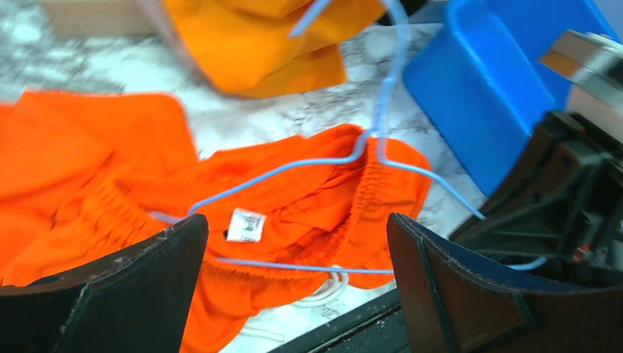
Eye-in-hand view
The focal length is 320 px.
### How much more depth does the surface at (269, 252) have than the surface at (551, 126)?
Approximately 78 millimetres

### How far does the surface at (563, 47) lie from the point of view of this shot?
Approximately 195 millimetres

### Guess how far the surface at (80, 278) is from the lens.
Approximately 74 millimetres

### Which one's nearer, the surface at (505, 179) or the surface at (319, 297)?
The surface at (505, 179)

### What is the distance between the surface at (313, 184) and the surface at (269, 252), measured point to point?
Approximately 81 millimetres

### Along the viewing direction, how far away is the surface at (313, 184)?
Approximately 330 millimetres

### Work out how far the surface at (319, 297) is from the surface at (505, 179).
Approximately 220 millimetres

